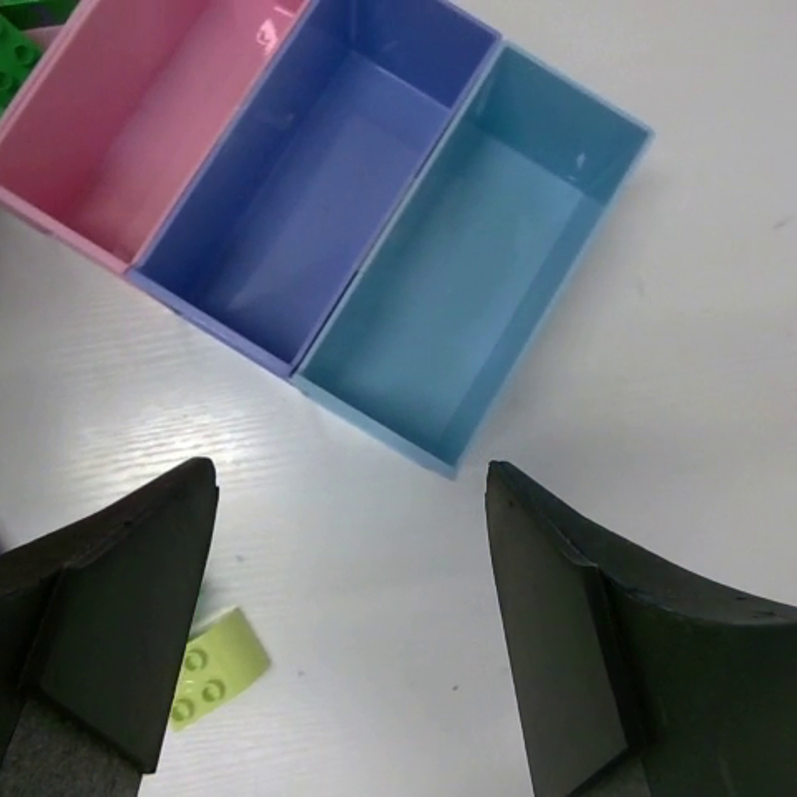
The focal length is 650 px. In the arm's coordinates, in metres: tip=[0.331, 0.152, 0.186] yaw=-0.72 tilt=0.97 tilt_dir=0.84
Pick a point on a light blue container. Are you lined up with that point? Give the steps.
Light blue container: at (492, 249)
Going straight down, the gripper lands at: (358, 466)
Error right in the image ≈ 0.067 m
Error up in the image ≈ 0.108 m
Image right, in the arm's axes = (cos(yaw), sin(yaw)) = (cos(-0.72), sin(-0.72)) = (0.752, -0.659)
Image up, in the arm's axes = (-sin(yaw), cos(yaw)) = (0.659, 0.752)
Move = error right · image right + error up · image up = 0.067 · (0.752, -0.659) + 0.108 · (0.659, 0.752) = (0.122, 0.037) m
Goal = tip + move = (0.331, 0.152) + (0.122, 0.037) = (0.453, 0.189) m
Distance to move = √(0.122² + 0.037²) = 0.127 m
Lined up (within 0.02 m)? 0.127 ≥ 0.02, so no
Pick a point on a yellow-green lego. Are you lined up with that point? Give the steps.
Yellow-green lego: at (218, 666)
Going straight down, the gripper lands at: (358, 466)
Error right in the image ≈ -0.062 m
Error up in the image ≈ -0.090 m
Image right, in the arm's axes = (cos(yaw), sin(yaw)) = (cos(-0.72), sin(-0.72)) = (0.752, -0.659)
Image up, in the arm's axes = (-sin(yaw), cos(yaw)) = (0.659, 0.752)
Move = error right · image right + error up · image up = -0.062 · (0.752, -0.659) + (-0.090) · (0.659, 0.752) = (-0.106, -0.027) m
Goal = tip + move = (0.331, 0.152) + (-0.106, -0.027) = (0.225, 0.125) m
Distance to move = √((-0.106)² + (-0.027)²) = 0.109 m
Lined up (within 0.02 m)? 0.109 ≥ 0.02, so no
